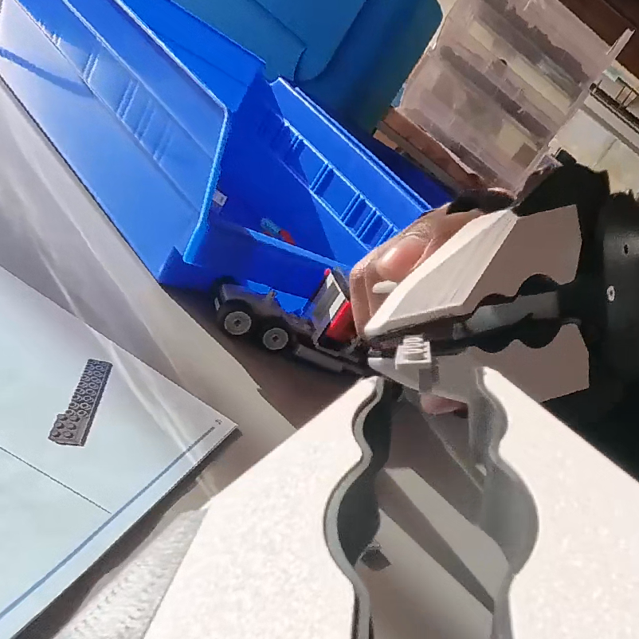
How far is point [527, 456] from me, looking through this camera in centimetres?
Answer:
10
How far is point [430, 187] from me, looking through this camera in centimetres?
Answer:
82
How far is point [268, 222] from me, looking through this camera in centimetres?
Answer:
60
How far is point [313, 315] from me, looking through this camera in centimetres?
Answer:
42
How far is point [37, 21] from me, looking through this camera in centimetres?
Answer:
50
How far is point [20, 186] from me, looking through this camera in centimetres?
Answer:
41
Where along the depth axis is point [76, 605], counting from the camera in centimetres?
Answer:
18
Checking: how far is point [313, 315] from point [527, 456] in centimetres?
Answer:
32
